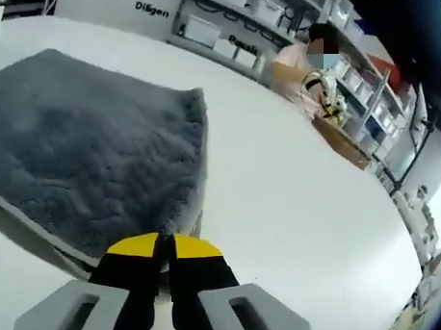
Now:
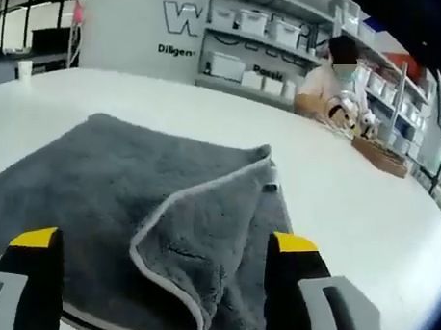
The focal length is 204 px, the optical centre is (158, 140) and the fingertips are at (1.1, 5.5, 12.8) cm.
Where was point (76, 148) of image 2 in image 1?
[20, 73]
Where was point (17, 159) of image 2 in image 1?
out of view
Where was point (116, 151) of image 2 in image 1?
[52, 77]
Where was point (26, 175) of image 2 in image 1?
out of view
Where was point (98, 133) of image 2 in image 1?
[43, 63]
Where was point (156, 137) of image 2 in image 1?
[94, 70]
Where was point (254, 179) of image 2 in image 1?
[177, 113]
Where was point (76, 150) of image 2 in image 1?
[19, 75]
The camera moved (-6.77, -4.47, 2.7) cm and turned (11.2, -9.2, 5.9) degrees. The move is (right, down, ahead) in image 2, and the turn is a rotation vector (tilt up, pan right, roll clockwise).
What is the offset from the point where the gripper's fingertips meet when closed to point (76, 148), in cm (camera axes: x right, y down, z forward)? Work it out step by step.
In image 1: (20, 73)
Lens distortion: too large to triangulate
Depth by eye ≈ 29.4 cm
Right of the camera ≈ -12.6 cm
Down from the camera ≈ 1.2 cm
Offset = (right, down, depth) − fingertips = (-12.6, 1.2, 29.4) − (1.1, 5.5, 12.8) = (-13.7, -4.3, 16.6) cm
Would closing now pinch that exact spot? no
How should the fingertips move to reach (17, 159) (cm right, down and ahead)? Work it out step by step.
In image 1: out of view, so can't triangulate
Depth by eye ≈ 24.6 cm
Right of the camera ≈ -20.7 cm
Down from the camera ≈ 2.7 cm
Offset = (right, down, depth) − fingertips = (-20.7, 2.7, 24.6) − (1.1, 5.5, 12.8) = (-21.8, -2.8, 11.8) cm
Would closing now pinch that exact spot? no
